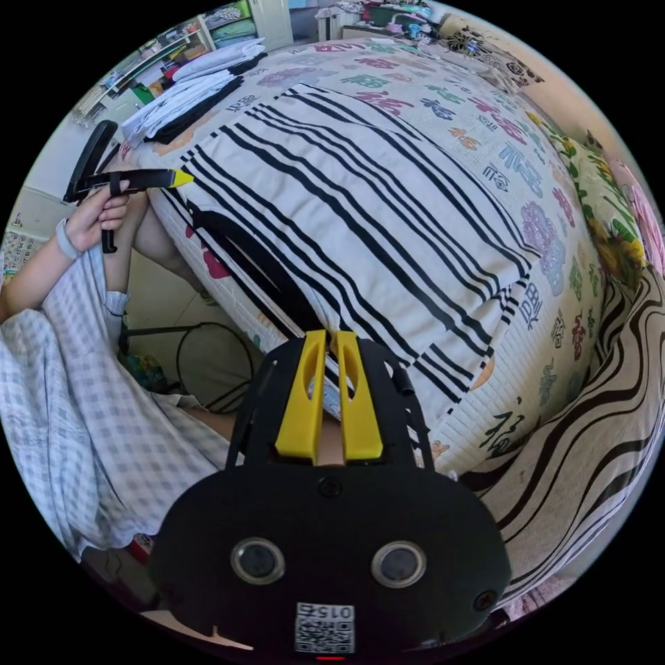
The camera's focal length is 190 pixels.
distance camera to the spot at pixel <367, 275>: 23.6 centimeters.
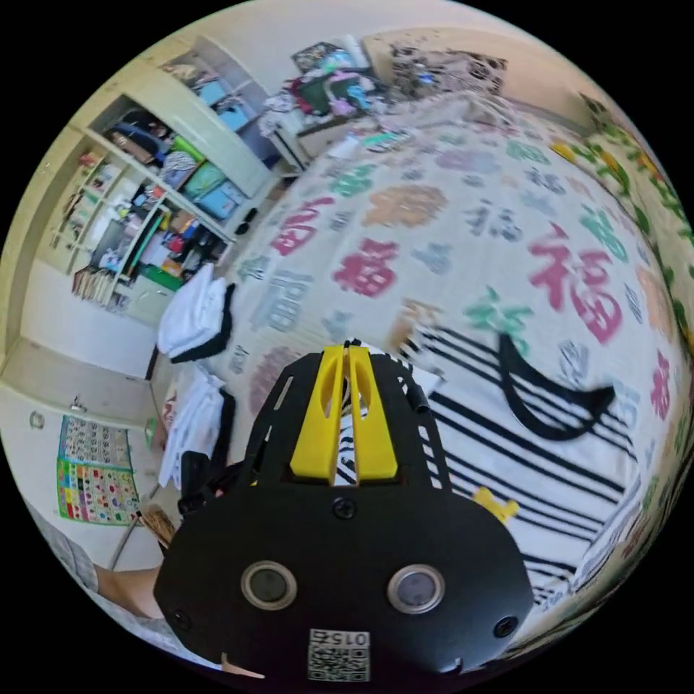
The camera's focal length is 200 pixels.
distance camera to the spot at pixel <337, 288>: 43.1 centimeters.
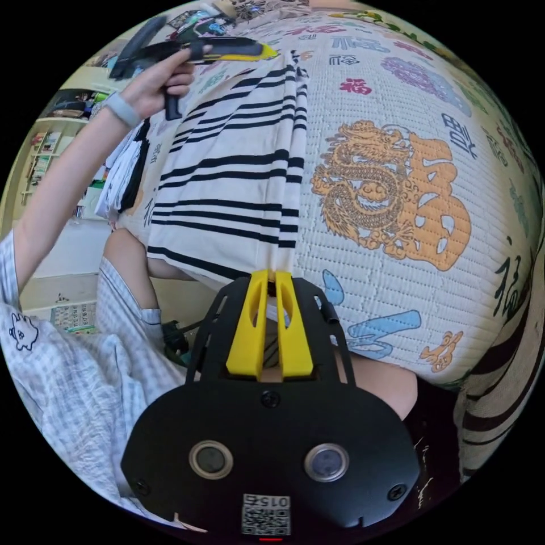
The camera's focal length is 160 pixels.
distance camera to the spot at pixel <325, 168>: 17.9 centimeters.
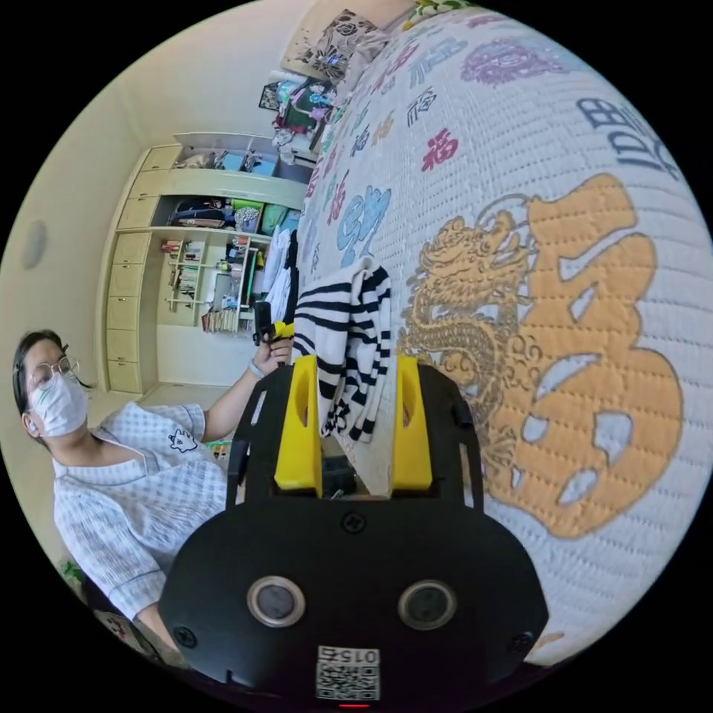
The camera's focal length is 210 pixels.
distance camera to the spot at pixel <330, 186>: 52.2 centimeters.
